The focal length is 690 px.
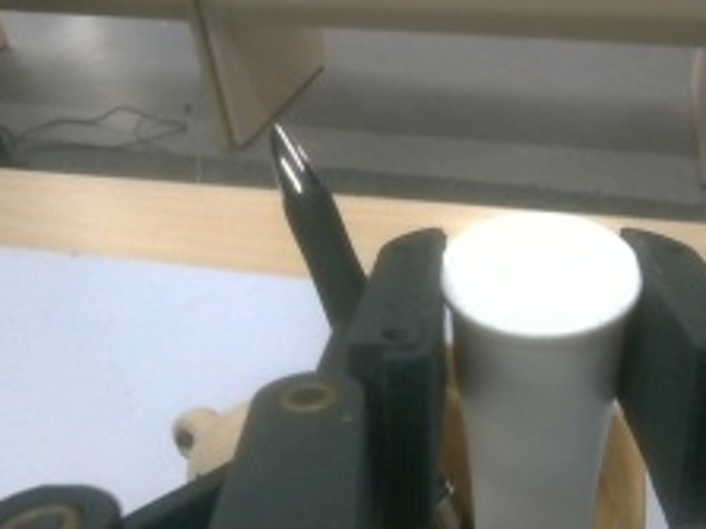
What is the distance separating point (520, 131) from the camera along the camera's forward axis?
5.955 feet

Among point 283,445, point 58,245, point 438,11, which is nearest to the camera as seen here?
point 283,445

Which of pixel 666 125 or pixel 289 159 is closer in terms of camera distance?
pixel 289 159

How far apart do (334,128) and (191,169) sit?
38.8 centimetres

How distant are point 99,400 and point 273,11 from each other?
57.60 inches

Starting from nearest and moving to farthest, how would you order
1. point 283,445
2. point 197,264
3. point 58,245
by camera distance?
point 283,445 < point 197,264 < point 58,245

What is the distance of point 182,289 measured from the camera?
0.323 metres

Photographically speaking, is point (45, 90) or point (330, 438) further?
point (45, 90)

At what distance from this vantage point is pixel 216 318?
30.5 centimetres

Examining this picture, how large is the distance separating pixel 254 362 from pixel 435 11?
4.422 feet

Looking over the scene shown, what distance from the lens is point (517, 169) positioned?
1664mm

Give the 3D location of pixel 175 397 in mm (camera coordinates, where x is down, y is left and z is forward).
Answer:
(49, 64, 273)

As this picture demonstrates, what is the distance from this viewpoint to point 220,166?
6.020ft

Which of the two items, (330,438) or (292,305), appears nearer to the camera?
(330,438)

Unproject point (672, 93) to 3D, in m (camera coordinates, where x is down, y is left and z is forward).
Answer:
(-0.510, -0.948, 1.907)

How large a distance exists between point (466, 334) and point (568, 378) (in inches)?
0.56

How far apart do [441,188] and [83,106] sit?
119.7 centimetres

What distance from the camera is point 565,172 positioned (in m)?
1.633

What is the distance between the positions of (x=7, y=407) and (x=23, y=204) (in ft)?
0.628

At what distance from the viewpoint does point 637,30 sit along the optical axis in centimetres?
135.4

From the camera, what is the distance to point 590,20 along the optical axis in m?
1.375

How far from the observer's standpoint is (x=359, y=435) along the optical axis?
6.7cm

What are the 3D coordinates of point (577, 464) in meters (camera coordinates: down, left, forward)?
(0.029, -0.032, 0.096)
